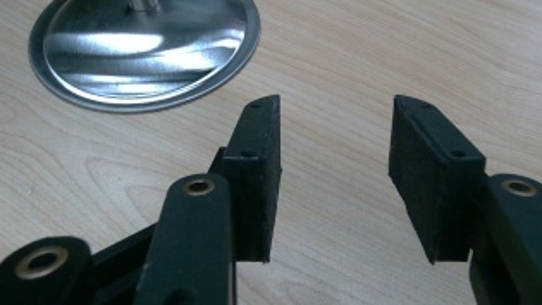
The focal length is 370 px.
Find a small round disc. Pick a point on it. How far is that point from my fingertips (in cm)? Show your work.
Where the fingertips would meet: at (334, 130), depth: about 11.2 cm
Small round disc: at (124, 61), depth: about 22.6 cm
Ahead = object depth - fingertip depth = 22.6 - 11.2 = 11.4 cm
Right of the fingertips: about -11.8 cm
Down from the fingertips: about -3.3 cm
Straight-line distance = sqrt(ahead^2 + right^2 + down^2) = sqrt(11.4^2 + (-11.8)^2 + (-3.3)^2) = 16.7 cm
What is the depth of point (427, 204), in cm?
8.0
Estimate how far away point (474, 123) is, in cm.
22.6
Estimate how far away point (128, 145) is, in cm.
19.8
